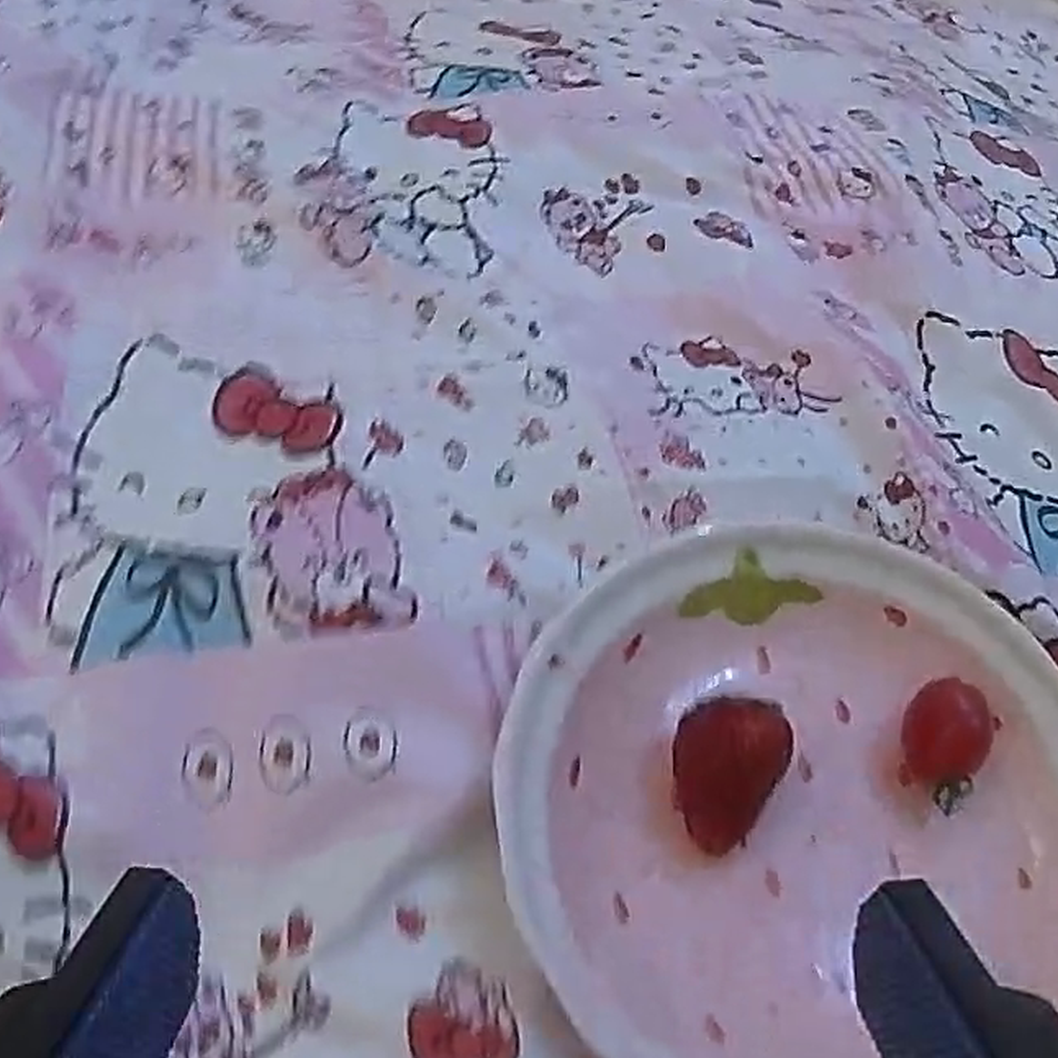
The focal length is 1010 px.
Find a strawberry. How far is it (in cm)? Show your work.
Position in the image: (729, 749)
Edge pixels: (732, 696), (732, 849)
Size in pixels = 849 − 696 = 153 px
Actual size ≈ 4.3 cm
Depth = focal length × actual size / size in pixels = 1010 × 4.3 / 153 = 28.4 cm
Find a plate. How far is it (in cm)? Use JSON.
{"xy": [701, 972], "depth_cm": 26.1}
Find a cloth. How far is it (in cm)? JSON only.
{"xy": [366, 277], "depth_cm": 37.6}
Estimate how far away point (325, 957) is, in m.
0.243
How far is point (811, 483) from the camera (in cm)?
33.9
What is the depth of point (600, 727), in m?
0.289
